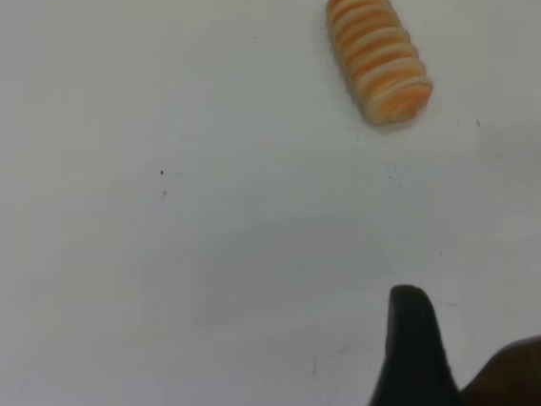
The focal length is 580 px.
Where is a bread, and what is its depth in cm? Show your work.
Pixel: (377, 51)
Endpoints: (342, 71), (410, 37)
Span in the image = sqrt((410 - 342)^2 + (71 - 37)^2) = 76 px
True span ≈ 6.5 cm
Distance from the camera = focal length * true span / span in the image = 580 * 6.5 / 76 = 49.6 cm
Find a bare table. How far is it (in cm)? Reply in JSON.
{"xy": [190, 245], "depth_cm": 46.4}
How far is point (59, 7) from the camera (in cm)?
59.0
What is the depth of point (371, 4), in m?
0.519
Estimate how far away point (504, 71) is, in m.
0.522
